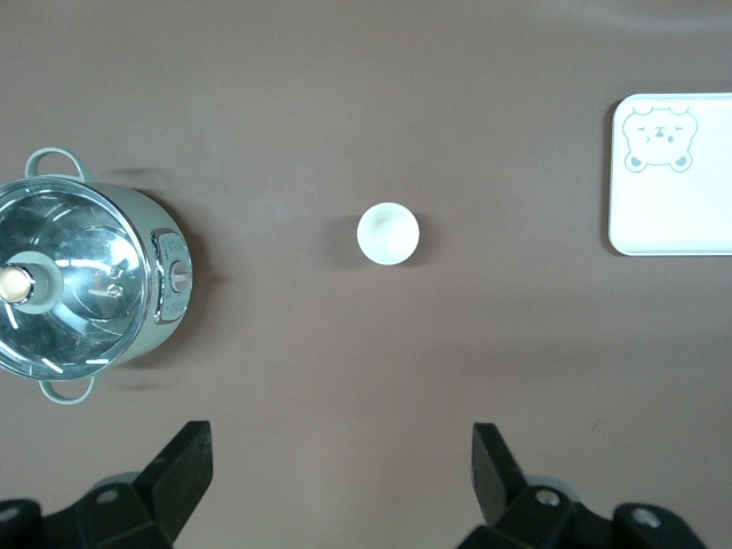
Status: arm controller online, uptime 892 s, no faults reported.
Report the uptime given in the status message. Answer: The uptime is 892 s.
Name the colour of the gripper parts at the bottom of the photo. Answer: The gripper parts are black.
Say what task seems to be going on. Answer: Possibly tabletop handling of kitchen items
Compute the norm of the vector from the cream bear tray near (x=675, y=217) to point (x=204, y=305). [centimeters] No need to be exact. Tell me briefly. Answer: Around 69 cm, point to point.
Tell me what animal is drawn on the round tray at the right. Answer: The tray at the right is rectangular with rounded corners, not round, and it has a bear drawn on it.
